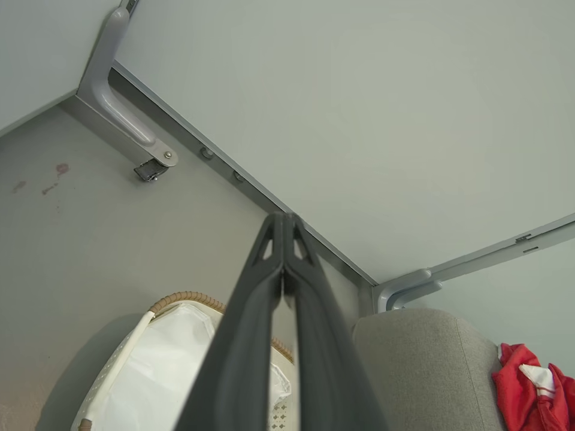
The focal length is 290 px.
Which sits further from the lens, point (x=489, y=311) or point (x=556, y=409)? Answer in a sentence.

Point (x=489, y=311), it's more distant.

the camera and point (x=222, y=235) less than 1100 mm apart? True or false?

True

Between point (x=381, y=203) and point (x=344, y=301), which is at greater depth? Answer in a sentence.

My answer is point (x=344, y=301).

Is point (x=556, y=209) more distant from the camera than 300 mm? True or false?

True

